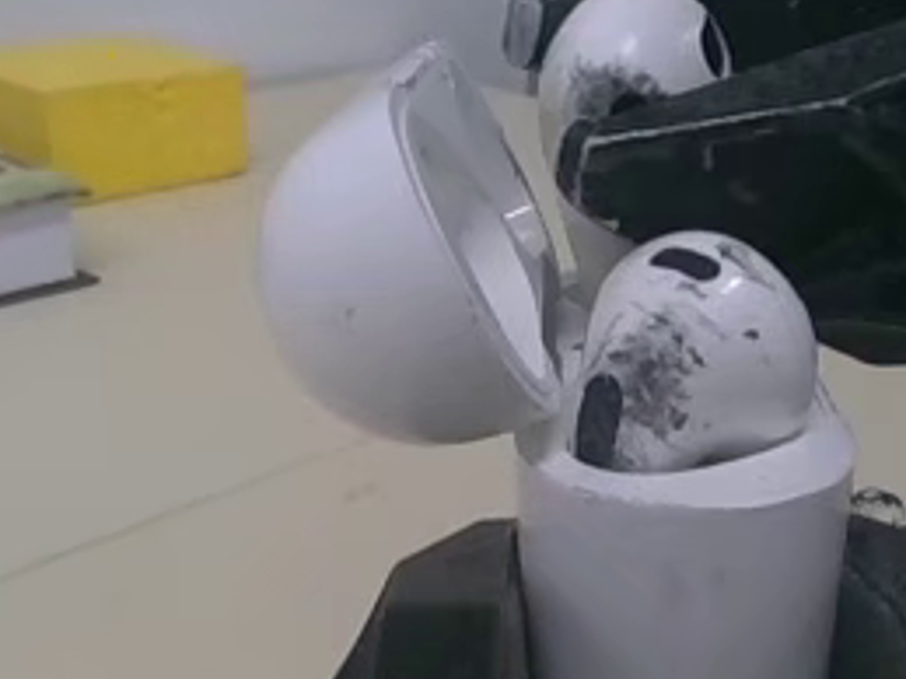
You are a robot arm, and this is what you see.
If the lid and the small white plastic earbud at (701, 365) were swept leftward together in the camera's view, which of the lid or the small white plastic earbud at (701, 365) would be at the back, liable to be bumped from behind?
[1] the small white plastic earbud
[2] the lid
1
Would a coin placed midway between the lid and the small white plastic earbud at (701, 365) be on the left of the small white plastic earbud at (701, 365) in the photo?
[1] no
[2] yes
2
